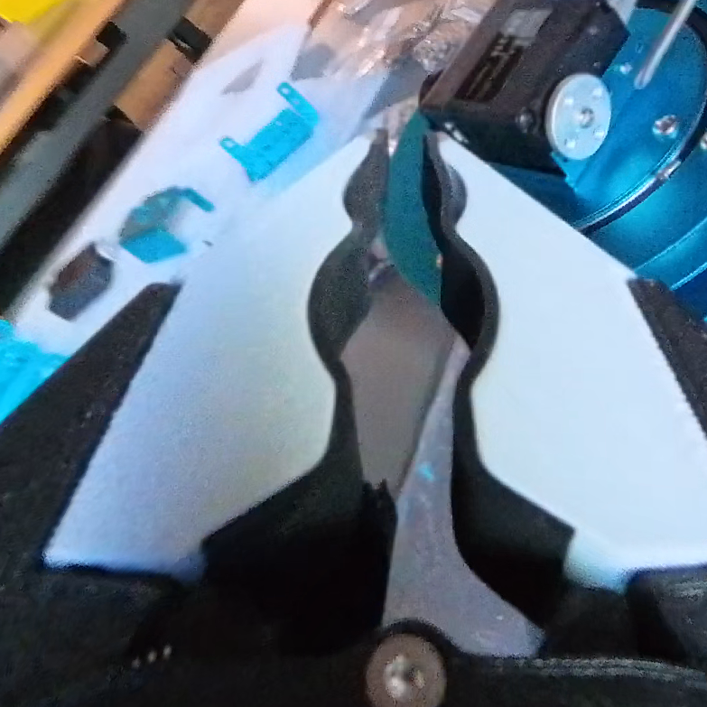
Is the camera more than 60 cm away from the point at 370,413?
no
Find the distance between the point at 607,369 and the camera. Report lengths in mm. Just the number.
81
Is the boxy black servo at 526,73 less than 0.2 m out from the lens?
yes
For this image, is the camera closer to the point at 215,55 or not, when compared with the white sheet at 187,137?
no
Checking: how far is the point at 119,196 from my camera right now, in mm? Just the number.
578
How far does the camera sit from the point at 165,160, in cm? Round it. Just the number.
52
